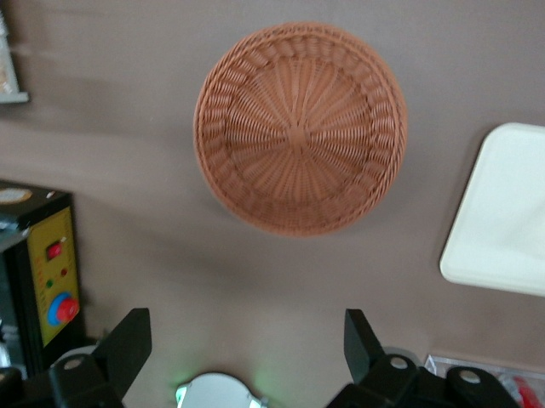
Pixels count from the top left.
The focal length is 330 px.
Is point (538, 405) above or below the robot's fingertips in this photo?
below
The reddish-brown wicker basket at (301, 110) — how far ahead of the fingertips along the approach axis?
34.7cm
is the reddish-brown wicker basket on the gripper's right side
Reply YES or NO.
YES
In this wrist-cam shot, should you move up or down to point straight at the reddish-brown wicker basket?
up
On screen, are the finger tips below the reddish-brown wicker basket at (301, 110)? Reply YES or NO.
YES
